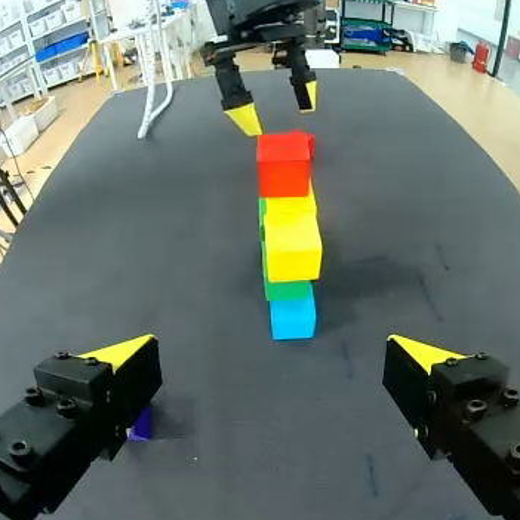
> Is the red cube at (282, 153) more than 7.1 cm in width? (yes/no)
No.
> In the photo, compared with the yellow cube at (292, 234), is the red cube at (282, 153) down or up?
up
